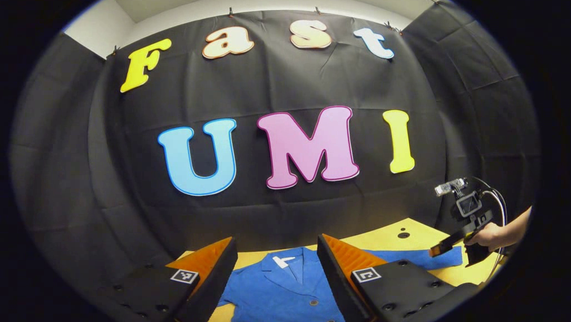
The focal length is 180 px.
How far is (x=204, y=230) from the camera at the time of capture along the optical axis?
0.674m

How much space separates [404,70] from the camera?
612mm

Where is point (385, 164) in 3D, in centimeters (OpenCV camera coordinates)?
(42.2, 1.8, 66.3)

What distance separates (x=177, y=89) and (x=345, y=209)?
0.903 meters

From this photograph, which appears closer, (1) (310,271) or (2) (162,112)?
(1) (310,271)

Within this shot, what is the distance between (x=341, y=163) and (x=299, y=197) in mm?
218

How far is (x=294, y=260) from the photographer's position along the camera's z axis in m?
0.545

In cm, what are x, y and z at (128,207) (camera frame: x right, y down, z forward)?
(-78.2, 27.0, 59.9)

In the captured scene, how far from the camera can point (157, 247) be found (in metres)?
0.667

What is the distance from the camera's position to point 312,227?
691mm

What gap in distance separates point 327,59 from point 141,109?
0.851 metres

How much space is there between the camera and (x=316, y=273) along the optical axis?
439mm

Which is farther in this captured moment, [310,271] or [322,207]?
[322,207]

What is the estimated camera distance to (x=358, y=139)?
644mm

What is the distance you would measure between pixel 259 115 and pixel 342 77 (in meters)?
0.372

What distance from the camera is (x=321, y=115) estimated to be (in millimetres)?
624
